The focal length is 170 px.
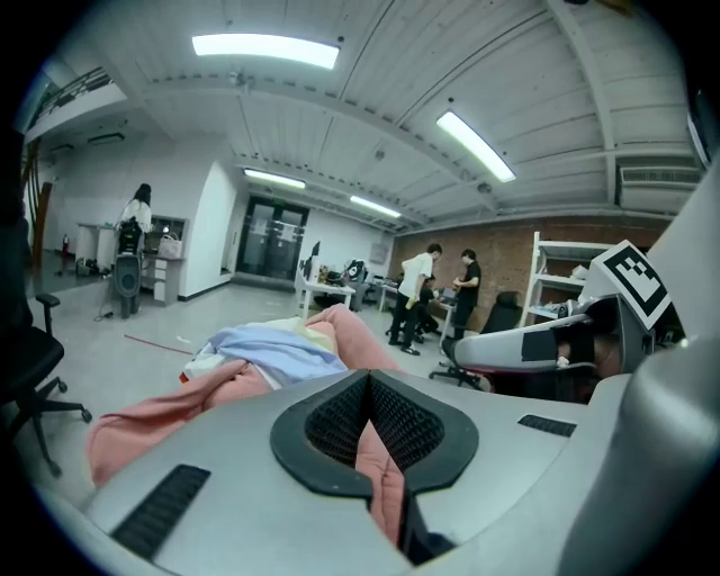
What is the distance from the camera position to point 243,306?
2603mm

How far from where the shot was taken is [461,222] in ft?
10.811

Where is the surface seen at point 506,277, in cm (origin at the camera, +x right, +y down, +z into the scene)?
(247.1, -17.1, 243.1)

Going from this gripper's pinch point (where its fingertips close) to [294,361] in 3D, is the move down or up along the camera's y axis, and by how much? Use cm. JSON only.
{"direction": "down", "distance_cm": 6.3}

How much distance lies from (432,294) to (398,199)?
2420 mm

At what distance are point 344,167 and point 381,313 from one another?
349.8 cm

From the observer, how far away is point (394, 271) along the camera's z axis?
5672 millimetres

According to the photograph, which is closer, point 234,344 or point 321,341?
point 234,344

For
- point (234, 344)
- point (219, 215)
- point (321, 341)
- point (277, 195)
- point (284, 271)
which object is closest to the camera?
point (234, 344)

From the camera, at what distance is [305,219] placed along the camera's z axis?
4.652m

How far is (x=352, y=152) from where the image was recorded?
91.51 inches

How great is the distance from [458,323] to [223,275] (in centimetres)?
490.9

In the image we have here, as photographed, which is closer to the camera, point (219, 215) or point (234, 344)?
point (234, 344)

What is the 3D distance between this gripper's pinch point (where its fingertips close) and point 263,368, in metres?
0.179

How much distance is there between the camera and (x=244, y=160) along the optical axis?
8.330 ft

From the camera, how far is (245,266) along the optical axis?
167.86 inches

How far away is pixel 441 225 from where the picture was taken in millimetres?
3829

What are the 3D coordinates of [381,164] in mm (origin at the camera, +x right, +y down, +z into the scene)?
(312, -2092, 2529)

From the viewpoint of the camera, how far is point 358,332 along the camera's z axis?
531 millimetres

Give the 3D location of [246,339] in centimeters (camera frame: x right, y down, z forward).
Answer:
(-19.8, 8.9, 25.0)

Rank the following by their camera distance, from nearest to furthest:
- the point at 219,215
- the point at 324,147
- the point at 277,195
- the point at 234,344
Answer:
the point at 234,344, the point at 324,147, the point at 219,215, the point at 277,195

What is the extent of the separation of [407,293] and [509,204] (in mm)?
2643

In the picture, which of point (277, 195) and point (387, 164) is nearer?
point (387, 164)

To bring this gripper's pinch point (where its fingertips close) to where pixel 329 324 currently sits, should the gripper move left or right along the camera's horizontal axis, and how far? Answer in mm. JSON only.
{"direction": "left", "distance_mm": 104}

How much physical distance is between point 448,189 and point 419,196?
76.7cm

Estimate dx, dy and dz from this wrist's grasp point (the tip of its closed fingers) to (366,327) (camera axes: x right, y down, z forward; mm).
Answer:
(1, 86, 462)

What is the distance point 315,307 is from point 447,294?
8.232 ft
